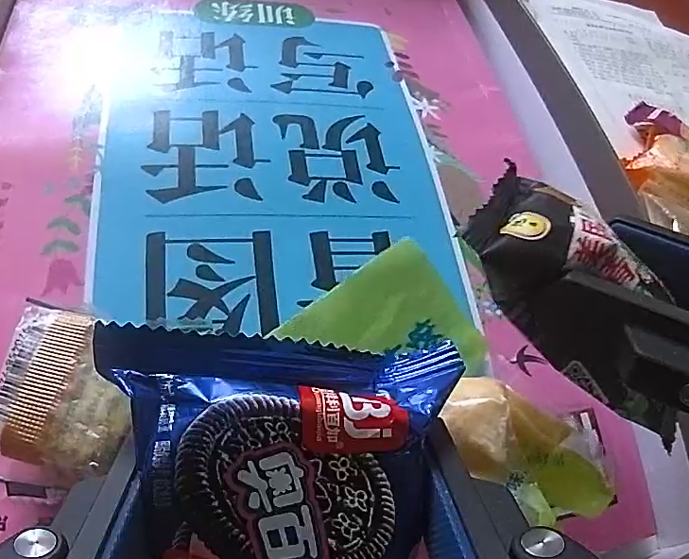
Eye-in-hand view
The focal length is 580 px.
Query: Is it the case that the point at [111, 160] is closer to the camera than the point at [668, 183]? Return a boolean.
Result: True
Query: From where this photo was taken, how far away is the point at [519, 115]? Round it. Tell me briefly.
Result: I'd say 23 centimeters.
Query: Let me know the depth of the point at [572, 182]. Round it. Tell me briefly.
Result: It's 21 centimeters away.
